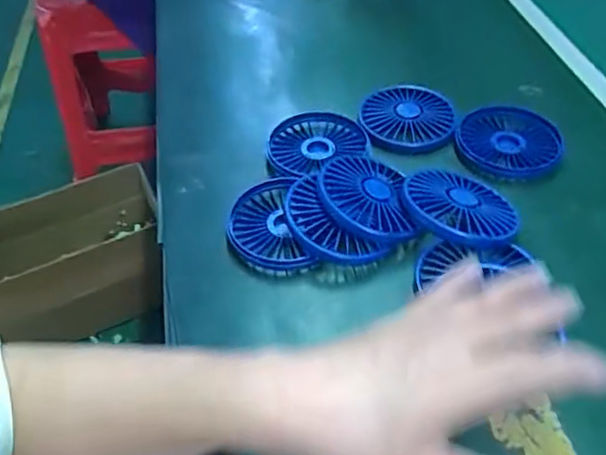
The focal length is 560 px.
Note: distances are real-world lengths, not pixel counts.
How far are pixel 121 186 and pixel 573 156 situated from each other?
3.104 ft

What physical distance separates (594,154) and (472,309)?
27.9cm

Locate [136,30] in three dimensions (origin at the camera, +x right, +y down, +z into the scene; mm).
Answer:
(-389, -461, 1306)

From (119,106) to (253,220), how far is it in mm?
1370

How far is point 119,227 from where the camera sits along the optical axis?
125.3cm

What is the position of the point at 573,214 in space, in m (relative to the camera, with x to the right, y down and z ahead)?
(0.208, -0.010, 0.431)

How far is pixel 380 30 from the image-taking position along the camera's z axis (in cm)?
74.5

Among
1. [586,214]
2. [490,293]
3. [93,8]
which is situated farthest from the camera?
[93,8]

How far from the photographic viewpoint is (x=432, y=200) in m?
0.421

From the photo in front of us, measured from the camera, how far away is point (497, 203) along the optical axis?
422mm

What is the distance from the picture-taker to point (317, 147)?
0.491 metres

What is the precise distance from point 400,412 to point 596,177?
1.065 feet

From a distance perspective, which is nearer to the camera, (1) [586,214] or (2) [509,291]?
(2) [509,291]

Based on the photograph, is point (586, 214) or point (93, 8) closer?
point (586, 214)

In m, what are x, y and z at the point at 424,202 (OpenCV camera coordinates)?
(0.092, -0.019, 0.422)

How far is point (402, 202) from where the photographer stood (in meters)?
0.418

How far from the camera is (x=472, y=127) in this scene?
0.499 m

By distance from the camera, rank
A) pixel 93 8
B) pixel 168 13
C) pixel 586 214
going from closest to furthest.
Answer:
1. pixel 586 214
2. pixel 168 13
3. pixel 93 8

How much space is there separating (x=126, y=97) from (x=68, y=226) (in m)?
0.557

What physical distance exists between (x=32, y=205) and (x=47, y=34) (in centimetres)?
36.7

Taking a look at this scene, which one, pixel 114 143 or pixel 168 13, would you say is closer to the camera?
pixel 168 13

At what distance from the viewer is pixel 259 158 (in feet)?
1.585

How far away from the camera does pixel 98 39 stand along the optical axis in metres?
1.186
